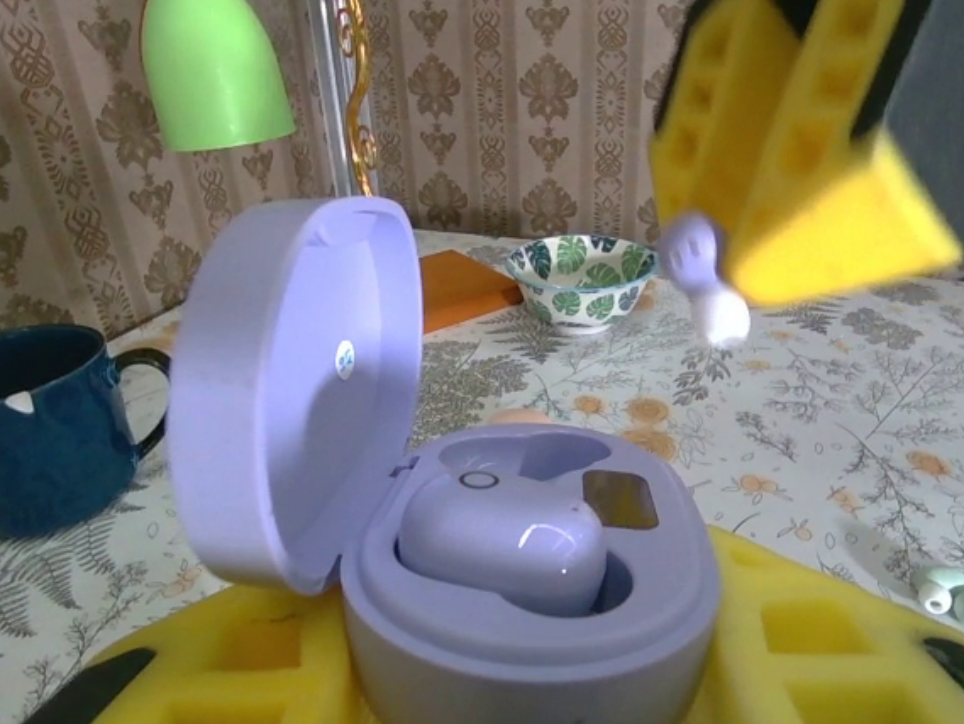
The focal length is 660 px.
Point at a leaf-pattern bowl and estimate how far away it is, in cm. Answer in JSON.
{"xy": [583, 272], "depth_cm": 58.5}
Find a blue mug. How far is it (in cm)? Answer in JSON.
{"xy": [56, 450], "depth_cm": 32.7}
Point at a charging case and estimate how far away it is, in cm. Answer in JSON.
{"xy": [299, 343], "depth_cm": 7.6}
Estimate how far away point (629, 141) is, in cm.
72.4
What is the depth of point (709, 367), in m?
0.485
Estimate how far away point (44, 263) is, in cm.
50.7
